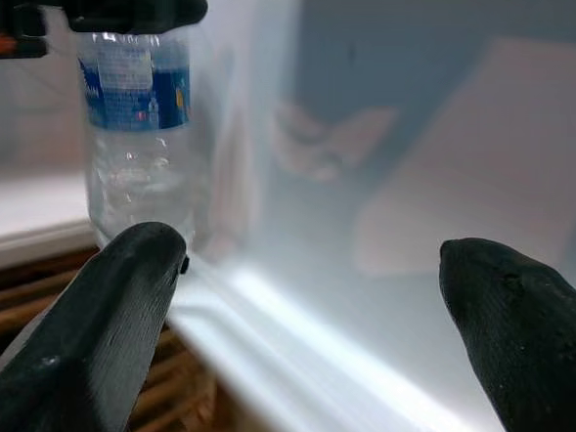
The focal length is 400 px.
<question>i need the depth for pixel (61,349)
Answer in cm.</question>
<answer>I'd say 5.6 cm.</answer>
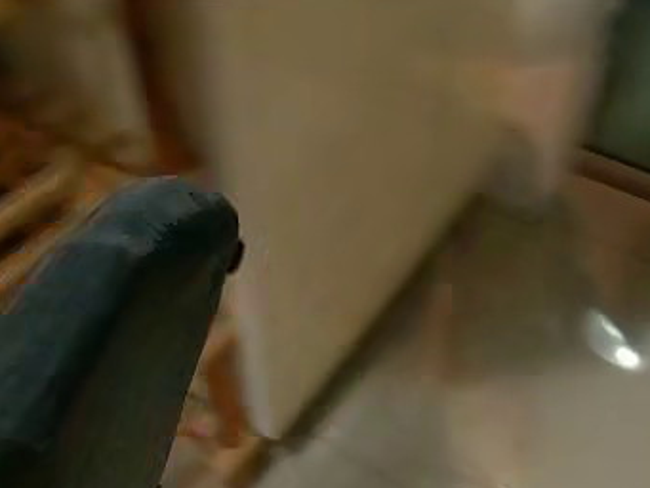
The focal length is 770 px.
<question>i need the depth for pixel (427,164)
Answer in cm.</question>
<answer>I'd say 82.4 cm.</answer>
